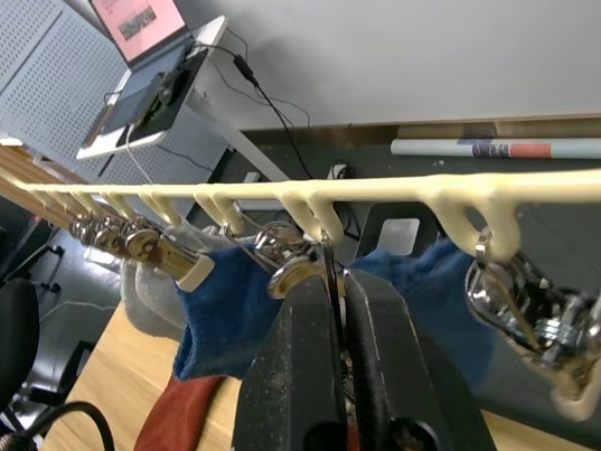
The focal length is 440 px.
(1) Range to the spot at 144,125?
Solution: Maybe 107.3 cm.
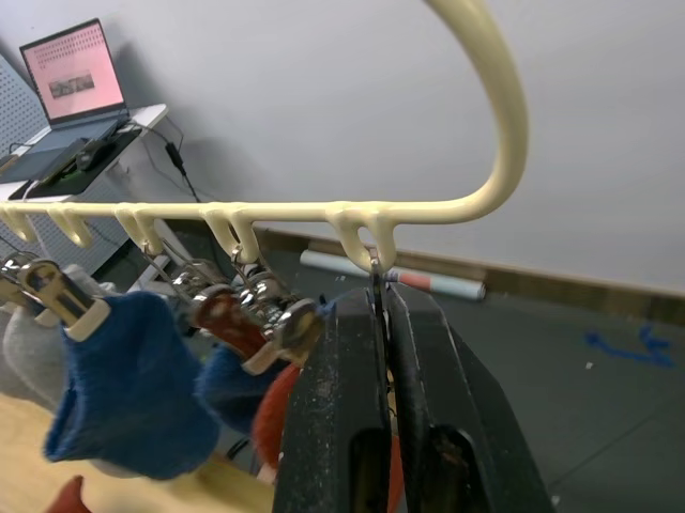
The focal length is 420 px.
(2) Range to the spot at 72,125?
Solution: Maybe 112.8 cm.
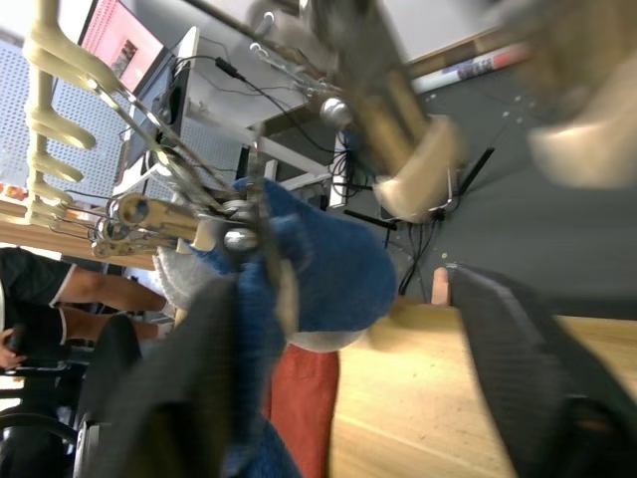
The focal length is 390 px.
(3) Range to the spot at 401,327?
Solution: Maybe 31.1 cm.
